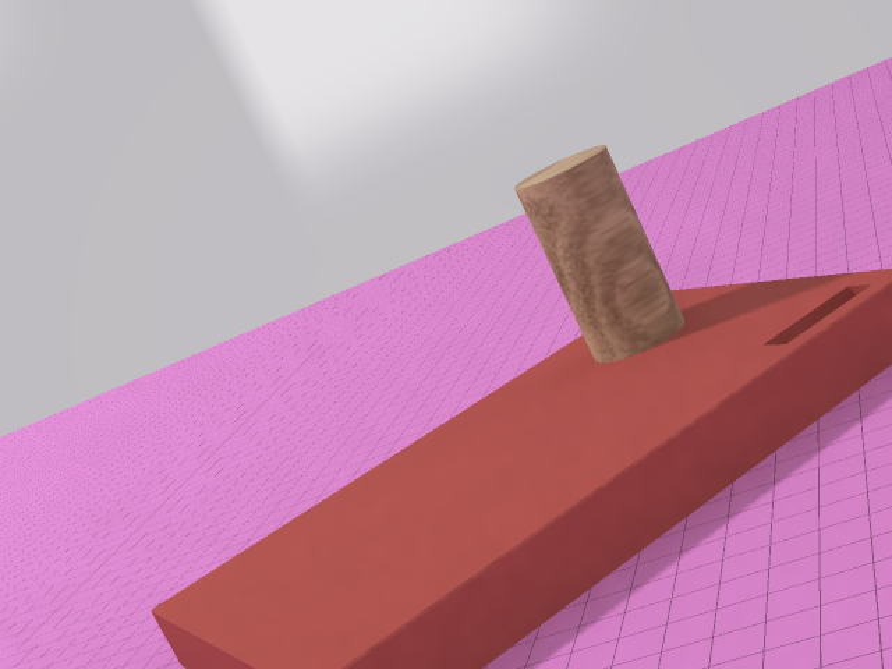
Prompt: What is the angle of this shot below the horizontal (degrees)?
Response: 11

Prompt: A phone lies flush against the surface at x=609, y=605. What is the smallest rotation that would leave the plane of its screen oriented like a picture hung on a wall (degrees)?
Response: 90

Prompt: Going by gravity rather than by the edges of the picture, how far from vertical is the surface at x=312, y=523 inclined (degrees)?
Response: 90

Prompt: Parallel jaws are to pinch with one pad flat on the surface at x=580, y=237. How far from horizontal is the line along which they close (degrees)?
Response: 0

